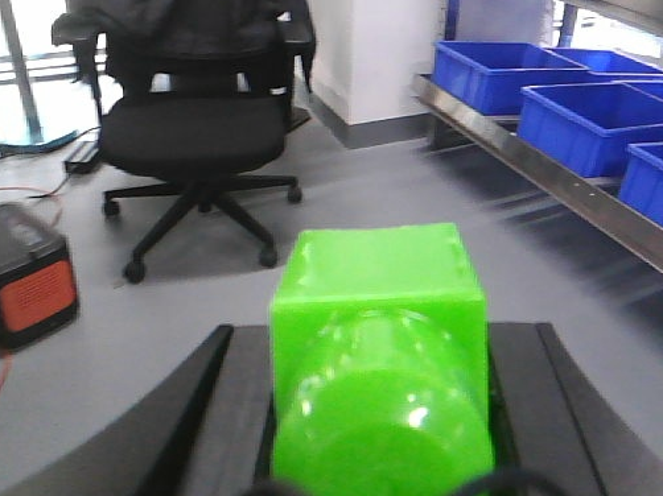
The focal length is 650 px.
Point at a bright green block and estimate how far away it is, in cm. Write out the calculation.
Pixel: (377, 356)
Opposite edges: (275, 382), (488, 372)
Span in pixels = √((488 - 275)² + (382 - 372)²) = 213 px
True span ≈ 3.1 cm
Depth = focal length × true span / span in pixels = 650 × 3.1 / 213 = 9.5 cm
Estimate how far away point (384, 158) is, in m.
2.534
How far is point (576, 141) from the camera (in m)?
1.786
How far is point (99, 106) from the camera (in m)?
1.885
